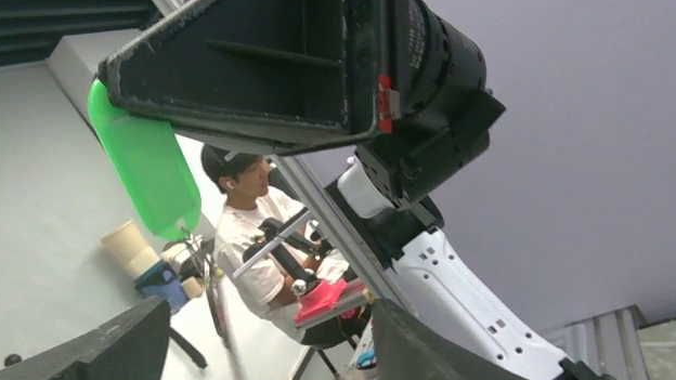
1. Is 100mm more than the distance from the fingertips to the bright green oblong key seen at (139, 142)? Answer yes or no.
Yes.
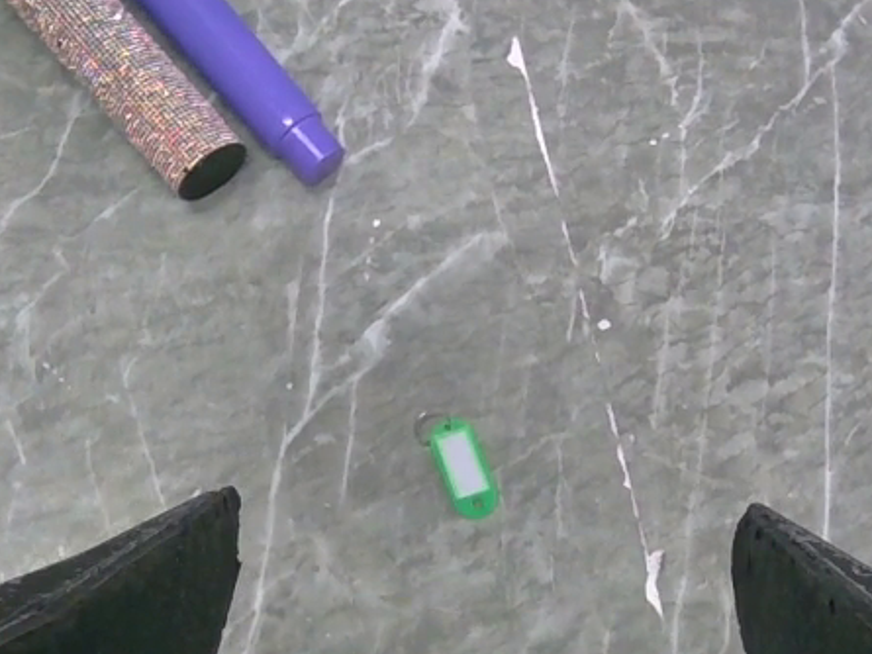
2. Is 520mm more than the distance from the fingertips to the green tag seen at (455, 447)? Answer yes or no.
Yes.
